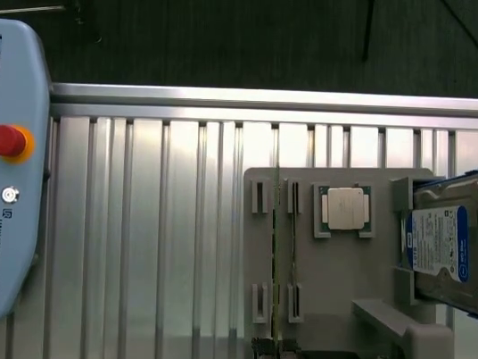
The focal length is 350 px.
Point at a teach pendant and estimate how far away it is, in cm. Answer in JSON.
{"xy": [0, 170], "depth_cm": 33.7}
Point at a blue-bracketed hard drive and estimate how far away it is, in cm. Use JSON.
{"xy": [459, 241], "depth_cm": 27.2}
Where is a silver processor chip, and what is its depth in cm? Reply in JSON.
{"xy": [348, 209], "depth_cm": 36.5}
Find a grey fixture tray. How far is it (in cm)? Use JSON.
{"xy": [338, 295], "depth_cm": 37.5}
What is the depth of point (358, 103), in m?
0.390
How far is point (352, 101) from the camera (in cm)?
39.0
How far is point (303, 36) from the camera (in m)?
1.248
